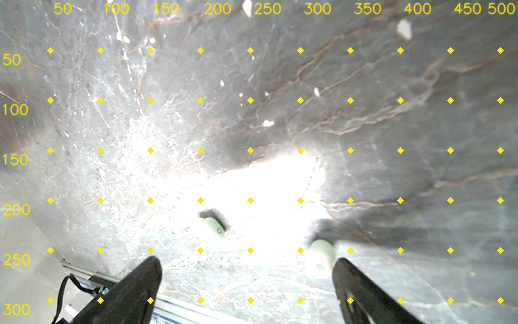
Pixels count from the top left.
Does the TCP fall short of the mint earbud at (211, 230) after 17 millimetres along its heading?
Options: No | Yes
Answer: Yes
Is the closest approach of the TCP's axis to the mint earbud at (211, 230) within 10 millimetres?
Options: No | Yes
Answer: No
